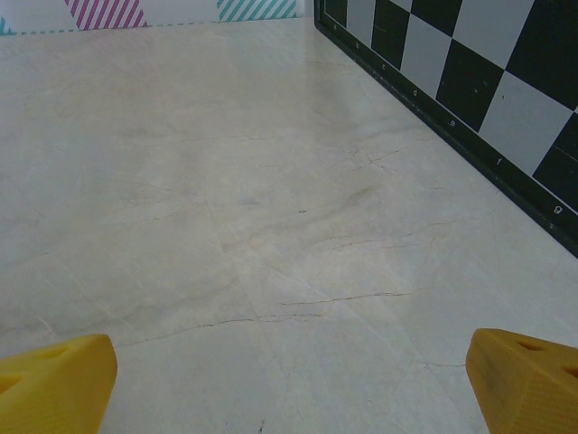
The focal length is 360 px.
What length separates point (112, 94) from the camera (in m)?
0.307

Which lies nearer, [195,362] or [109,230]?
[195,362]

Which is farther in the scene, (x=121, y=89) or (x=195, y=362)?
(x=121, y=89)

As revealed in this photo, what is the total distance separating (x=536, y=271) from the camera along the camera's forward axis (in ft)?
0.569

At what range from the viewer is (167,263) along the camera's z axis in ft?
0.635

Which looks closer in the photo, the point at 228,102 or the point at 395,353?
the point at 395,353

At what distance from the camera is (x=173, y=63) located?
1.092ft

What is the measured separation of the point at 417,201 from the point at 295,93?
0.138 metres

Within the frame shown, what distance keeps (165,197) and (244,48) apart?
19.3cm

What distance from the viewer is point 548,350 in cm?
7.5

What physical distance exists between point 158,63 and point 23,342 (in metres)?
0.264

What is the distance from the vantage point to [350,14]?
0.951ft

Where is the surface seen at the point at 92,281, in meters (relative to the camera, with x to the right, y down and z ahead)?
(-0.104, 0.034, 0.190)

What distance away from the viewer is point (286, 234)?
19.9cm

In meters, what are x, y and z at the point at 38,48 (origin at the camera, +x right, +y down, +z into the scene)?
(-0.264, -0.182, 0.377)

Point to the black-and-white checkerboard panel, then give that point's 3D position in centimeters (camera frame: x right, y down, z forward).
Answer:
[470,81], at (10.6, -7.8, 20.2)

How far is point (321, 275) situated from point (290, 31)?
0.280 meters

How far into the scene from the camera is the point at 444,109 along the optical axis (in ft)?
0.748
